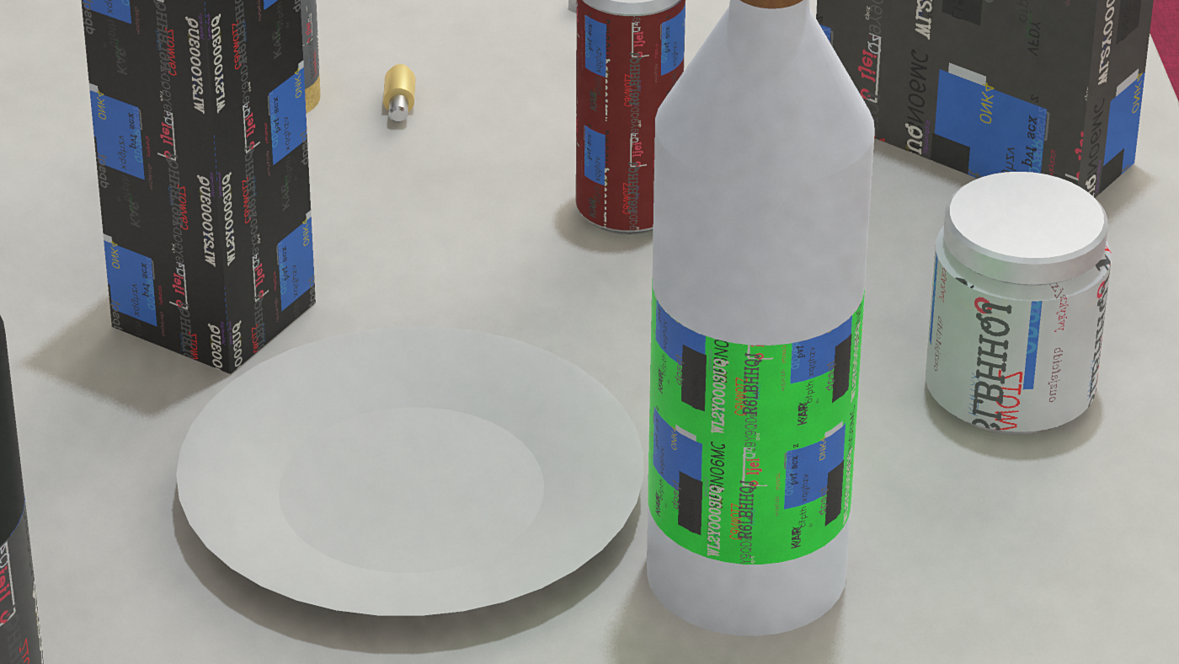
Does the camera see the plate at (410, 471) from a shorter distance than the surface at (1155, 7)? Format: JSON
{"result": true}
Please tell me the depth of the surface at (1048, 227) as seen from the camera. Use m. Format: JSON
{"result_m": 1.57}
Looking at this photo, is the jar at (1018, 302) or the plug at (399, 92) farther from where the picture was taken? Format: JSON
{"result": "plug"}
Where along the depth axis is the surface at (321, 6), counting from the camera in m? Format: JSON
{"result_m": 1.91}
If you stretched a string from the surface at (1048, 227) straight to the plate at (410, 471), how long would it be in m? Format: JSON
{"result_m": 0.31}
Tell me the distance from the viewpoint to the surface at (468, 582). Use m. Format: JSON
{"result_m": 1.50}
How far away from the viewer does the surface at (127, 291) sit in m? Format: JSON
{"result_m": 1.65}
